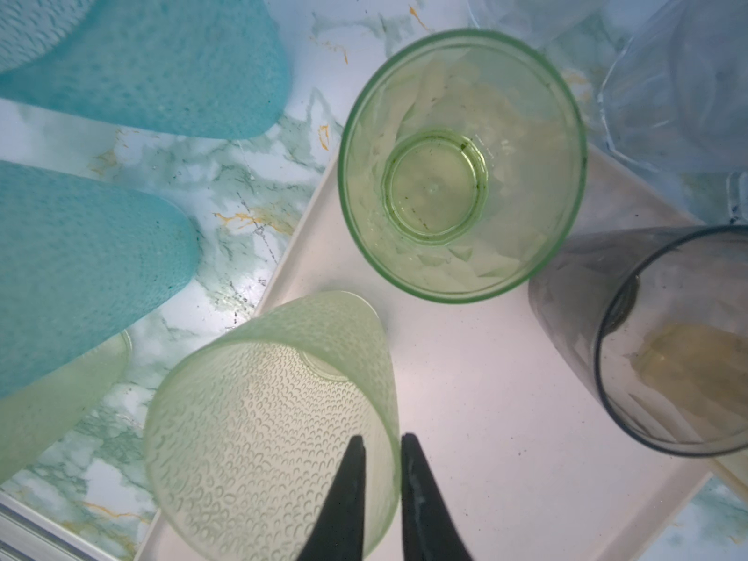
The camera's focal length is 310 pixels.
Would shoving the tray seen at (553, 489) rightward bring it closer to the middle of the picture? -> No.
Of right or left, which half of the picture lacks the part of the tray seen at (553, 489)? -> Left.
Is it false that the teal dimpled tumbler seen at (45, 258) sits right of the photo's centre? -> Yes.
